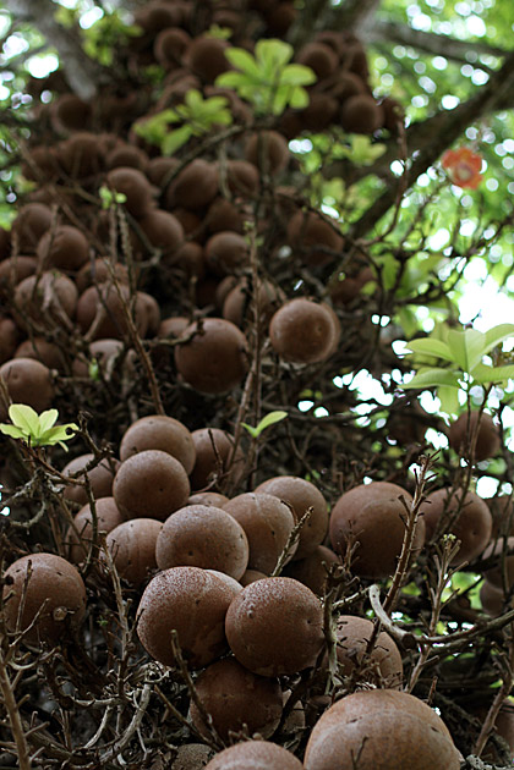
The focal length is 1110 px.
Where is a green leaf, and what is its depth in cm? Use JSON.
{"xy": [433, 379], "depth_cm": 217.3}
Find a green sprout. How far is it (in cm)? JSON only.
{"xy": [268, 77], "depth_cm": 315.8}
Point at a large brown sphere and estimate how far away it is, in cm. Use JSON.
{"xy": [275, 627], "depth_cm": 177.3}
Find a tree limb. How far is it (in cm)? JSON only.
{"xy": [427, 40], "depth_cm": 450.4}
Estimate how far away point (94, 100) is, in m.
3.707
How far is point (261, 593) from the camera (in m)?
1.794
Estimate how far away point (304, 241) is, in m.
2.978
